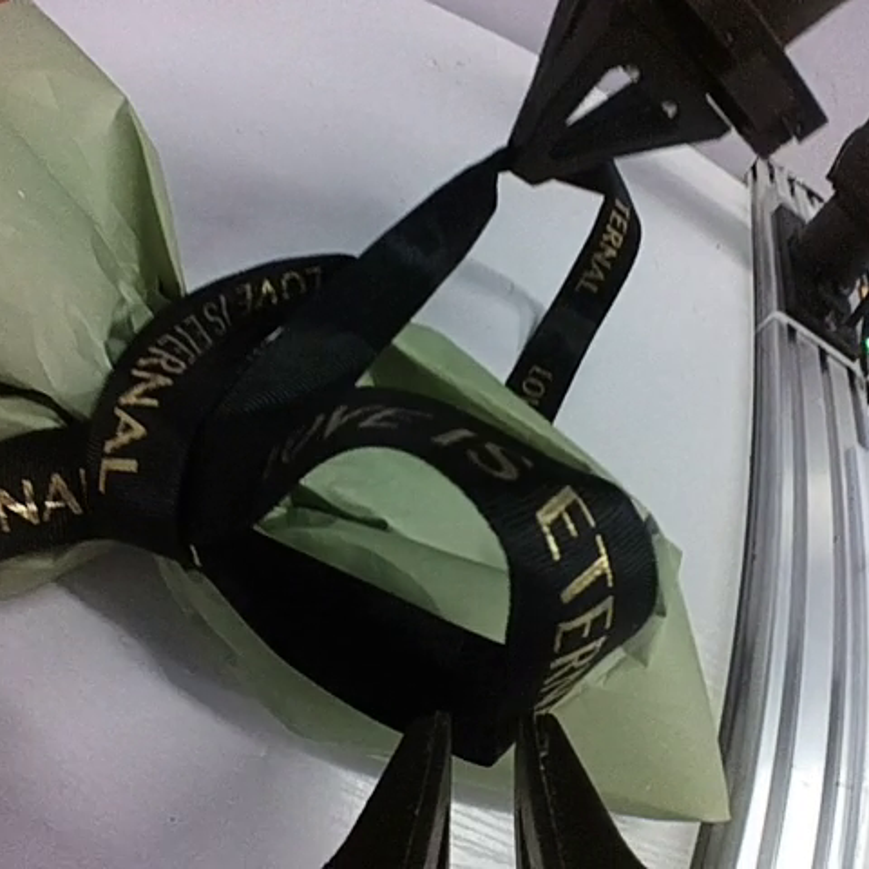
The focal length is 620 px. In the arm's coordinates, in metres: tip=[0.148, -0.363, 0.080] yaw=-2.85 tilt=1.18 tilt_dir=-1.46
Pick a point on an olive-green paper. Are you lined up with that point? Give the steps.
Olive-green paper: at (49, 227)
Going straight down, the gripper lands at: (379, 778)
Error right in the image ≈ -0.109 m
Error up in the image ≈ 0.081 m
Image right, in the arm's axes = (cos(yaw), sin(yaw)) = (cos(-2.85), sin(-2.85)) = (-0.958, -0.287)
Image up, in the arm's axes = (-sin(yaw), cos(yaw)) = (0.287, -0.958)
Move = error right · image right + error up · image up = -0.109 · (-0.958, -0.287) + 0.081 · (0.287, -0.958) = (0.128, -0.046) m
Target = tip + move = (0.148, -0.363) + (0.128, -0.046) = (0.276, -0.409) m
Length of the move = √(0.128² + (-0.046)²) = 0.136 m
Lined up (within 0.02 m)? 0.136 ≥ 0.02, so no
